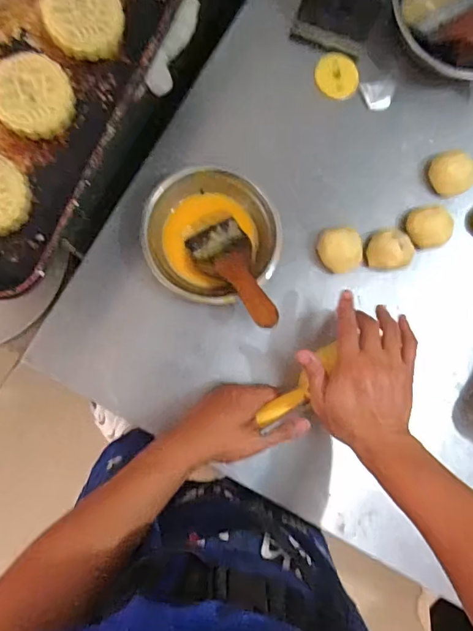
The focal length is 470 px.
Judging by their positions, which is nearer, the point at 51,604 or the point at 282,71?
the point at 51,604

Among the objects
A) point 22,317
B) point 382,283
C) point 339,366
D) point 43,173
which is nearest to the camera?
point 43,173

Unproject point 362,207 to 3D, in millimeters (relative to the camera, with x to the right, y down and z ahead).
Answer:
(173, -148, 645)

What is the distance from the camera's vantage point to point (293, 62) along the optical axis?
63.2 cm

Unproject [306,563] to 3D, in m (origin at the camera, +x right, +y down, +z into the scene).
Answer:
(0.068, 0.242, 0.458)

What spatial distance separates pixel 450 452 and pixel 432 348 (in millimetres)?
140

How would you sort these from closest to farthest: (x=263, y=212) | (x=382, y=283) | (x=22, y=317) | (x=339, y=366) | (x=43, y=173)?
(x=43, y=173)
(x=339, y=366)
(x=263, y=212)
(x=382, y=283)
(x=22, y=317)

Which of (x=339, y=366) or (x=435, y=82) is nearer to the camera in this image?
(x=339, y=366)

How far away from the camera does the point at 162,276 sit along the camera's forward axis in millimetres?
558

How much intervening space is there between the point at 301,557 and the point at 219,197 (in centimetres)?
42.2

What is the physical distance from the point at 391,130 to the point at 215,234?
28.7 cm

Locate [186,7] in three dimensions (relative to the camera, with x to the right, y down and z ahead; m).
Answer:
(-0.052, -0.323, 0.491)

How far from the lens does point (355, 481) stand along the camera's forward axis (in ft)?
2.05

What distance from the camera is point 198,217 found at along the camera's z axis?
0.60 meters

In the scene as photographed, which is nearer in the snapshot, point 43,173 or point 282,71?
point 43,173

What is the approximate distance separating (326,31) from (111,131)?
1.288 ft

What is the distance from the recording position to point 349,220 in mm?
641

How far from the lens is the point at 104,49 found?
415 millimetres

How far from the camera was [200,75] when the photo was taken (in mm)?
617

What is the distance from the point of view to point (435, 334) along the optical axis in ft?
2.13

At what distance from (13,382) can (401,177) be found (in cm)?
114.5

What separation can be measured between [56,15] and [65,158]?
116 millimetres

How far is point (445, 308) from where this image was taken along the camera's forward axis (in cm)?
64.4
